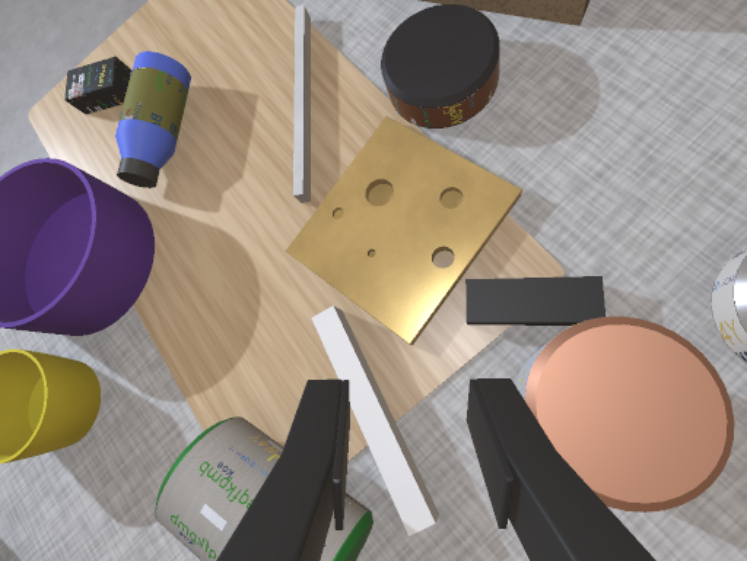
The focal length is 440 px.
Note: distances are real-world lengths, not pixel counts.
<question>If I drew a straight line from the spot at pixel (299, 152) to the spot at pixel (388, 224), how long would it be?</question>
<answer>9.5 centimeters.</answer>
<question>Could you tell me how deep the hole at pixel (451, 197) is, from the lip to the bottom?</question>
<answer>0.6 centimeters.</answer>
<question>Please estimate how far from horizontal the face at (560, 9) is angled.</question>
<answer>90 degrees.</answer>
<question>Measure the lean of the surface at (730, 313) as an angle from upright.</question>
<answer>1 degree.</answer>
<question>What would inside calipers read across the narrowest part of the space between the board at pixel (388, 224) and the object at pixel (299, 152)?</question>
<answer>1.5 centimeters.</answer>
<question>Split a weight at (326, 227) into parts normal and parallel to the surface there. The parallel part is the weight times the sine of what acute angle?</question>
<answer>0 degrees.</answer>
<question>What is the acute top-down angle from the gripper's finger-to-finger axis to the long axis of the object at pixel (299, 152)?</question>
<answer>88 degrees.</answer>
